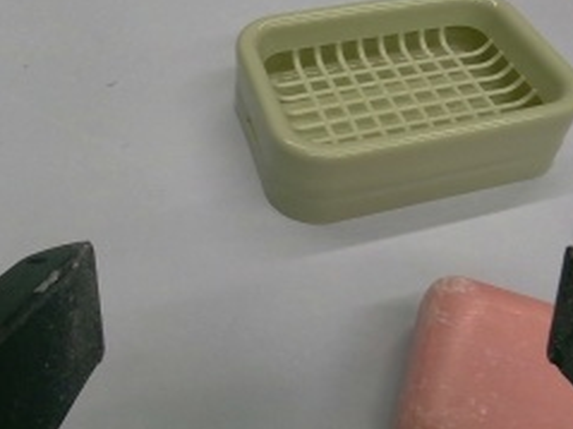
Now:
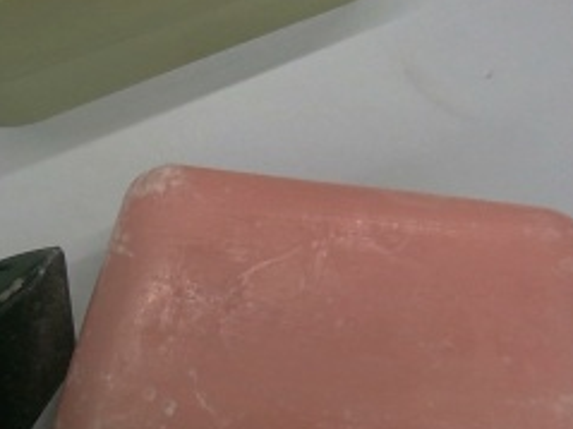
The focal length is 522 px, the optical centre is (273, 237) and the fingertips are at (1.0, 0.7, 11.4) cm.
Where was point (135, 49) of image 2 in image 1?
[402, 190]
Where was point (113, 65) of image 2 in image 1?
[386, 198]
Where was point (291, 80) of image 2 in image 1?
[495, 225]
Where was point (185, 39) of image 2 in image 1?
[432, 188]
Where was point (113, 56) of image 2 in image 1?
[389, 193]
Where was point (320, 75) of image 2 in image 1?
[514, 225]
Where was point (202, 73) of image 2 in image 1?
[435, 210]
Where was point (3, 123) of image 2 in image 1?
[310, 221]
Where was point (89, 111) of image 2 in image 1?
[362, 223]
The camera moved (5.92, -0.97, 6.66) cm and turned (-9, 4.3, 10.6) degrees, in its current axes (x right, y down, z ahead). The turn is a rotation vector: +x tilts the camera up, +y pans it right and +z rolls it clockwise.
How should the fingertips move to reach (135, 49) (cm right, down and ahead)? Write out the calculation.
In image 1: (402, 190)
Lens distortion: small
Without the rotation = (402, 190) rotated by (9, -4.3, -10.6) degrees = (346, 87)
Shift in x = 346 - 135 = 211 px
Pixels from centre = 346 - 273 = 73 px
Depth = (focal length · move right - pixels from centre · move ahead) / shift = (522 · 5.92 - 73 · 6.66) / 211 = (3090.24 - 486.18) / 211 = 2604.06 / 211 = 12.3 cm
Right of the camera = (x - centre x) · depth / focal length = (135 - 273) · 12.3 / 522 = -3.3 cm
Down from the camera = (y - centre y) · depth / focal length = (49 - 237) · 12.3 / 522 = -4.4 cm
Offset = (right, down, depth) - fingertips = (-3.3, -4.4, 12.3) - (1.0, 0.7, 11.4) = (-4.3, -5.1, 0.9) cm
Between the fingers? no
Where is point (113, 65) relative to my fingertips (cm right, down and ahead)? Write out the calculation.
In image 1: (386, 198)
Lens distortion: small
Without the rotation = (386, 198) rotated by (9, -4.3, -10.6) degrees = (331, 98)
Shift in x = 331 - 113 = 218 px
Pixels from centre = 331 - 273 = 58 px
Depth = (focal length · move right - pixels from centre · move ahead) / shift = (522 · 5.92 - 58 · 6.66) / 218 = (3090.24 - 386.28) / 218 = 2703.96 / 218 = 12.4 cm
Right of the camera = (x - centre x) · depth / focal length = (113 - 273) · 12.4 / 522 = -3.8 cm
Down from the camera = (y - centre y) · depth / focal length = (65 - 237) · 12.4 / 522 = -4.1 cm
Offset = (right, down, depth) - fingertips = (-3.8, -4.1, 12.4) - (1.0, 0.7, 11.4) = (-4.8, -4.8, 1.0) cm
Between the fingers? no
